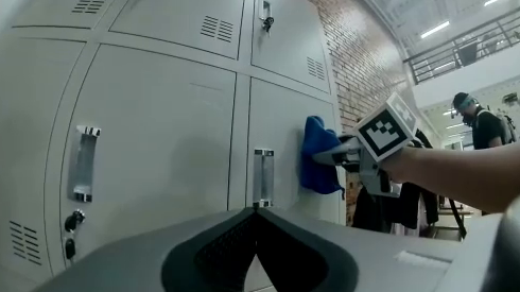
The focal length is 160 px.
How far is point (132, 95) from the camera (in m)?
0.211
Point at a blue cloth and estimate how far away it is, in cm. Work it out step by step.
Location: (318, 177)
Edge pixels: (316, 115), (322, 194)
Apparent size = sqrt((322 - 316)**2 + (194 - 115)**2) = 79 px
Physical size ~ 16.4 cm
Distance from the camera = focal length * physical size / apparent size = 160 * 16.4 / 79 = 33.2 cm
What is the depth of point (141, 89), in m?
0.219
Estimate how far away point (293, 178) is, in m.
0.317
